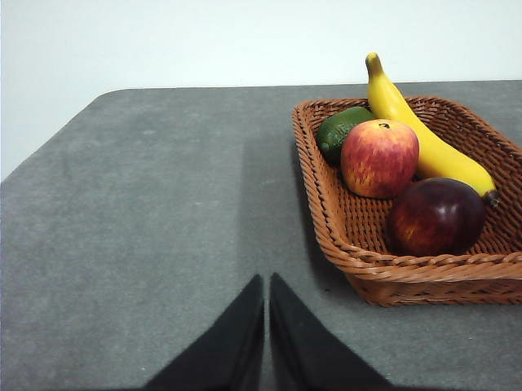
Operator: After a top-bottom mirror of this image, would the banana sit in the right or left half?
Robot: right
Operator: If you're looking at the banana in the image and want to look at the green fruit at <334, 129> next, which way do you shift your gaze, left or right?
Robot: left
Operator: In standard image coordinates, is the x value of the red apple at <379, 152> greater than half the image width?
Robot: yes
